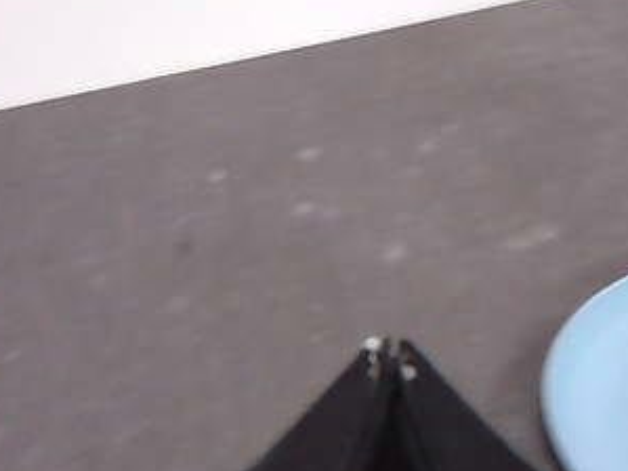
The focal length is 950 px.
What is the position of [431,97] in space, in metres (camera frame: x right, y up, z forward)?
(0.088, 0.104, 0.708)

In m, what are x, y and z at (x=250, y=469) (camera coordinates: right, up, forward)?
(-0.006, -0.023, 0.096)

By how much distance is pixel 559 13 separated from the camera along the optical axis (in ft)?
2.642

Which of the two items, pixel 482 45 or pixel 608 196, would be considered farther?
pixel 482 45

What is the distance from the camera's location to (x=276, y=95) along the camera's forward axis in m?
0.752

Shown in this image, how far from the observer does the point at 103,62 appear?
2.643 ft

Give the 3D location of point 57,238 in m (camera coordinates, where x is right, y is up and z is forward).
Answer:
(-0.161, -0.001, 0.620)

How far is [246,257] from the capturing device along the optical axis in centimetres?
56.6

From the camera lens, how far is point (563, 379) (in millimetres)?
405

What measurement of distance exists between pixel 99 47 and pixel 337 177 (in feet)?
0.923

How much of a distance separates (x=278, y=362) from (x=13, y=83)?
0.436 m

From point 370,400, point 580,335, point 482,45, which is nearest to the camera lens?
point 370,400

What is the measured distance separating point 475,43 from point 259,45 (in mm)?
187

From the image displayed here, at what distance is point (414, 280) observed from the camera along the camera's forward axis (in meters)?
0.518

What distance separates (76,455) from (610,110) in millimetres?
411

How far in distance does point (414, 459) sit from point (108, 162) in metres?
0.627

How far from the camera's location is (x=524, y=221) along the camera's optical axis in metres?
0.551

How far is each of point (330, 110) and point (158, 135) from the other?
0.131 metres

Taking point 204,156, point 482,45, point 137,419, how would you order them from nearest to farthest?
point 137,419 < point 204,156 < point 482,45

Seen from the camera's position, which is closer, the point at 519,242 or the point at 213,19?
the point at 519,242

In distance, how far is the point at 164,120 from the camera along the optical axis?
0.746 metres

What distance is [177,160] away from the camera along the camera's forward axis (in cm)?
68.7

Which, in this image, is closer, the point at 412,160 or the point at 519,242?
the point at 519,242
